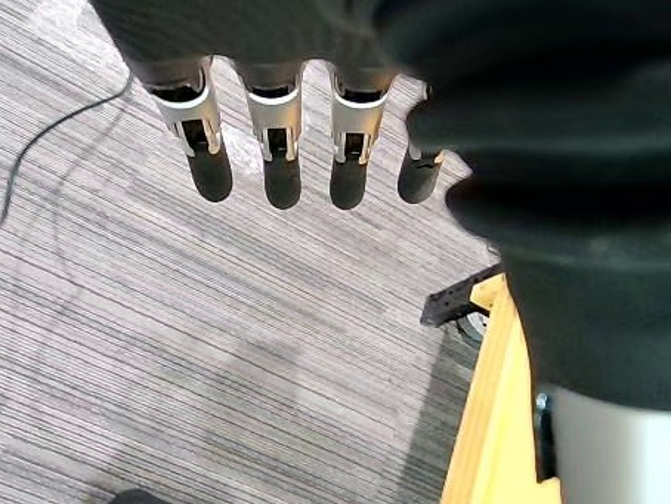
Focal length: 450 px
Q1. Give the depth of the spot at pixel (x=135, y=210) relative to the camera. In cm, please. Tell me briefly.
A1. The spot at pixel (x=135, y=210) sits about 59.4 cm away.

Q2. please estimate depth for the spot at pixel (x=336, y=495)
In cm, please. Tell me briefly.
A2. Approximately 54.9 cm.

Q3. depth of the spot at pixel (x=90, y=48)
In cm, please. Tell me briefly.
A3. 65.1 cm from the camera.

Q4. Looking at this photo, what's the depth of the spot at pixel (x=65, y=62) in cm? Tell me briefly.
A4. Somewhere near 63.2 cm.

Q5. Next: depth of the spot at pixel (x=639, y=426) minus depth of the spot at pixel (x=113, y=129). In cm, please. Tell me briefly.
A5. Roughly -56.5 cm.

